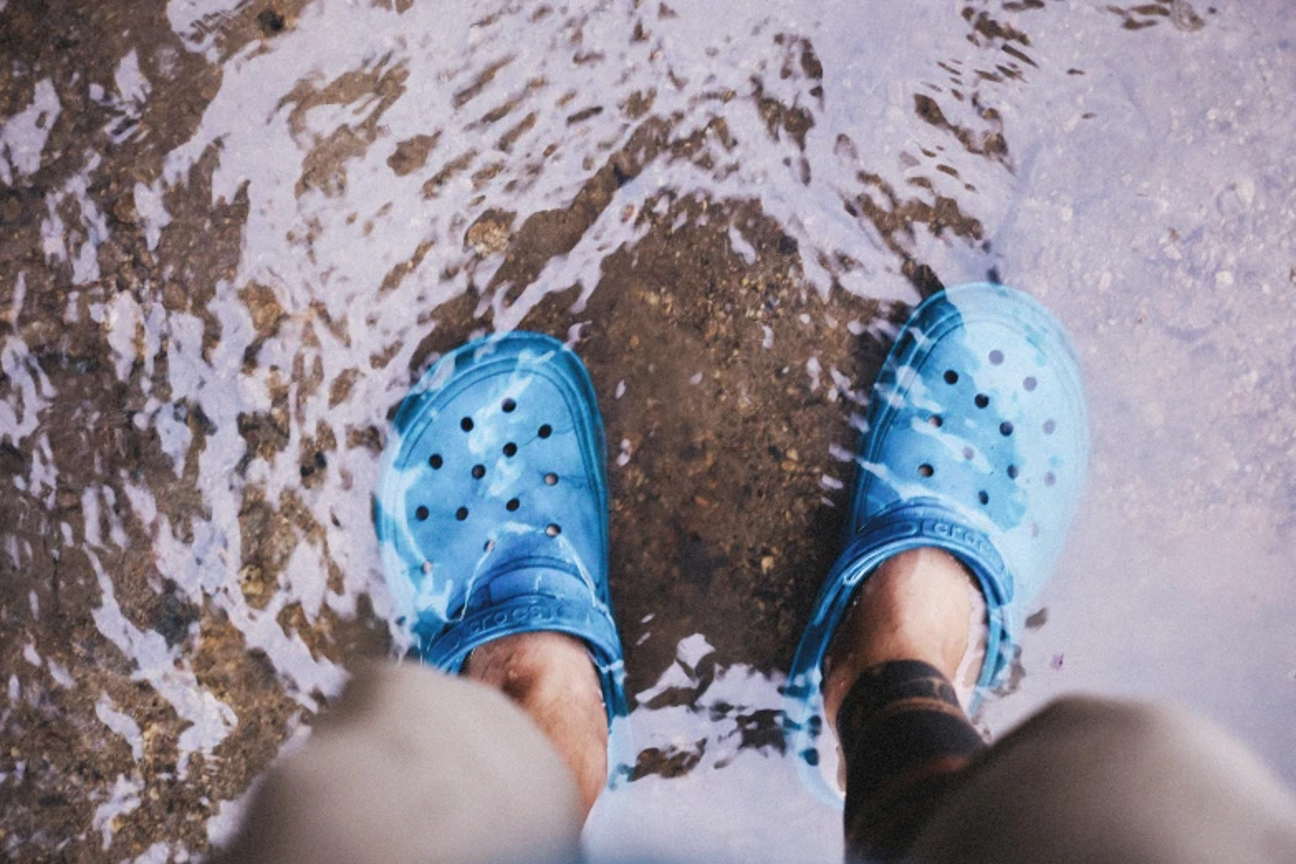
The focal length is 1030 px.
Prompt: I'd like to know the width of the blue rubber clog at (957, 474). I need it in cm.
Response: 11.4

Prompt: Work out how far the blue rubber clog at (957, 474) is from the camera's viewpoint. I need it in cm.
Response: 55.0

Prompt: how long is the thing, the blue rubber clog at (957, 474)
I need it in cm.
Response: 28.0

